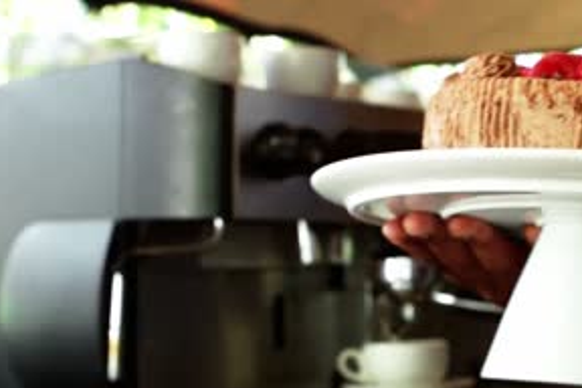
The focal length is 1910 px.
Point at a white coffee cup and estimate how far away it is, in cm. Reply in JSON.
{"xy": [395, 362], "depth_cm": 199.5}
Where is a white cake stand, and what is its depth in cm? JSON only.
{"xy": [580, 243], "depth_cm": 119.5}
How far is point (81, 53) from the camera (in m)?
1.944
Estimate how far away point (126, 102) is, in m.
1.795
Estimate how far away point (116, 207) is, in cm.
179.7
